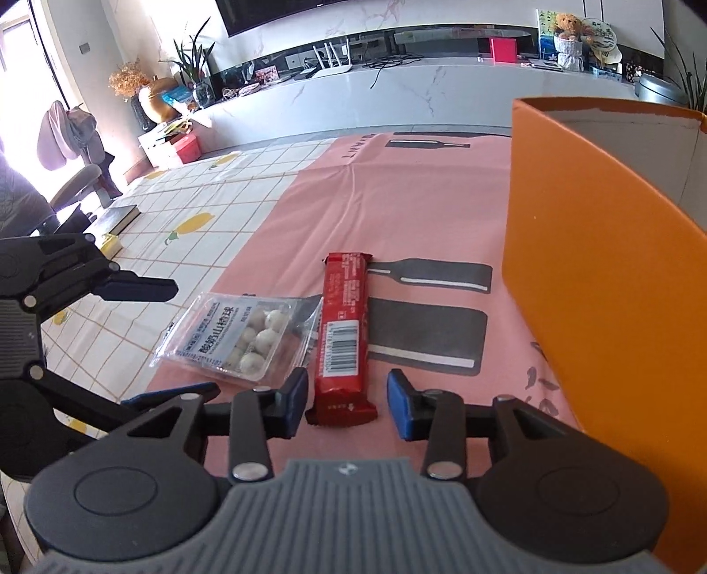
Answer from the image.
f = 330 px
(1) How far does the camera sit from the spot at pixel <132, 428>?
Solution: Roughly 6.4 cm
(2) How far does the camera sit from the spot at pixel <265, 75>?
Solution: Roughly 164.5 cm
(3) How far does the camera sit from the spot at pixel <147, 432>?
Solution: Roughly 6.7 cm
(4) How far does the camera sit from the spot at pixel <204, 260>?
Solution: Roughly 29.1 cm
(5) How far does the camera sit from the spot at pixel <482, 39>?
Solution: Roughly 118.4 cm
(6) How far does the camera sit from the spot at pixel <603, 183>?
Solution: Roughly 8.0 cm
